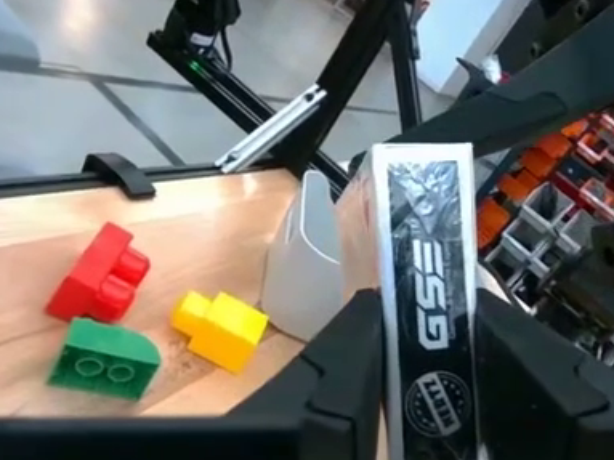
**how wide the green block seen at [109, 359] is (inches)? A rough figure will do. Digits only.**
2

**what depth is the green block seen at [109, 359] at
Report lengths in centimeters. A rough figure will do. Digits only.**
27

